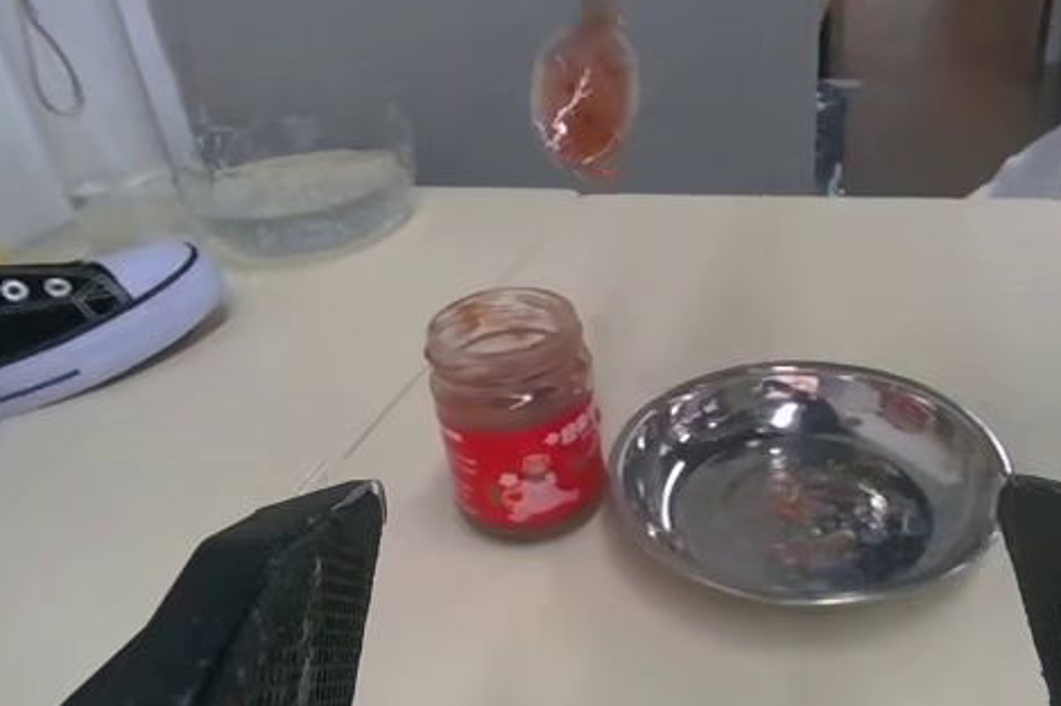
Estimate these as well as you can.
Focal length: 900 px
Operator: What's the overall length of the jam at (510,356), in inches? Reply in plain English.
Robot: Judging from the image, the jam at (510,356) is about 3.5 inches long.
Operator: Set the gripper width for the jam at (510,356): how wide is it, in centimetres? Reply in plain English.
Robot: The width across the jam at (510,356) works out to 5.4 centimetres.
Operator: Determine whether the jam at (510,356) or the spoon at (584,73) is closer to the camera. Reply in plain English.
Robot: Between the jam at (510,356) and the spoon at (584,73), the one more in the foreground is the spoon.
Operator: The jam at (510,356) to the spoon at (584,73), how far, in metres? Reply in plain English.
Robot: Measured point to point, the jam at (510,356) and the spoon at (584,73) are 0.100 metres apart.
